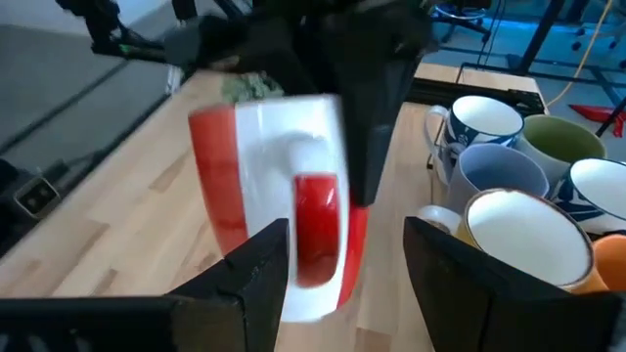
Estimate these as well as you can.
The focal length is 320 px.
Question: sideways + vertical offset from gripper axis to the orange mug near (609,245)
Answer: Right 0.247 m, down 0.100 m

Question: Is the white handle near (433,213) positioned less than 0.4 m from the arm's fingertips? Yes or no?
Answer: Yes

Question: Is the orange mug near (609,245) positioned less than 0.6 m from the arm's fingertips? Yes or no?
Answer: Yes

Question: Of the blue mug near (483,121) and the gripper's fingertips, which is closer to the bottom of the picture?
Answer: The gripper's fingertips

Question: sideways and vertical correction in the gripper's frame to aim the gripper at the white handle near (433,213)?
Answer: Right 0.091 m, down 0.075 m

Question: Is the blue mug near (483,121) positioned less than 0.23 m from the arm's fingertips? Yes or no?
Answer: No

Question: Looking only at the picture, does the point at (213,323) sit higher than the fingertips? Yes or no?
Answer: No

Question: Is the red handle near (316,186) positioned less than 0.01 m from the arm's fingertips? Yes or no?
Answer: No

